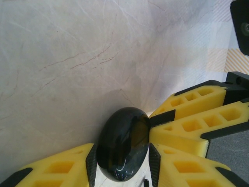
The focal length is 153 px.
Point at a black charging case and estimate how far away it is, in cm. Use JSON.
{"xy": [122, 144], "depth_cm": 8.7}
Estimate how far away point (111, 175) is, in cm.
8.8
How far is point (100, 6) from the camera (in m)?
0.080
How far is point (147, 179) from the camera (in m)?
0.170
